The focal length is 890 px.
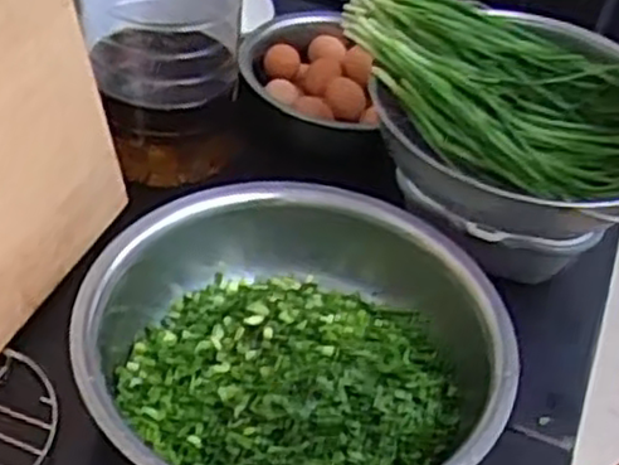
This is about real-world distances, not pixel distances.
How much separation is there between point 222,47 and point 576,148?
0.378 m

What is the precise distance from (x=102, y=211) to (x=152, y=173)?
96 millimetres

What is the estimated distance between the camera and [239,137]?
948mm

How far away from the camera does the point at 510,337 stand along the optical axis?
711mm

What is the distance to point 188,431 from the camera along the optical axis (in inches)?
26.57

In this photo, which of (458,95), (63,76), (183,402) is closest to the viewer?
(183,402)

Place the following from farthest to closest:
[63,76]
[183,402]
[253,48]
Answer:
[253,48] > [63,76] > [183,402]

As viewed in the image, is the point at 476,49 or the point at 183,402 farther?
the point at 476,49

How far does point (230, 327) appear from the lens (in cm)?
73.1

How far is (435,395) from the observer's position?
734 mm

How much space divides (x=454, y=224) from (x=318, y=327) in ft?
0.612

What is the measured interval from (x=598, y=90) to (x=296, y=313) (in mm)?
427

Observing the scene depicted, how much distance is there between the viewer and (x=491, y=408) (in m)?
0.663

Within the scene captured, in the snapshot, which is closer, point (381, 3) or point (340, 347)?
point (340, 347)

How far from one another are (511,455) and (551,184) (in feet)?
0.925

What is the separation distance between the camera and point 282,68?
1060mm

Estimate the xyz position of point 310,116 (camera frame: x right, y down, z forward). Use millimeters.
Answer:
(1, -125, 972)

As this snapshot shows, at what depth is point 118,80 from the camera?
878 millimetres

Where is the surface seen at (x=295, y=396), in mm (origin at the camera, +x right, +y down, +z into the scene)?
(-11, 125, 674)

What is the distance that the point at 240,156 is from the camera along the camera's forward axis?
96.9 cm

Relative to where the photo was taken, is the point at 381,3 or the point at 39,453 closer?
the point at 39,453

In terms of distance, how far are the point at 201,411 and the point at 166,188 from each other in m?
0.349

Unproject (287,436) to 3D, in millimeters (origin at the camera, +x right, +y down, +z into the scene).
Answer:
(-17, 155, 666)
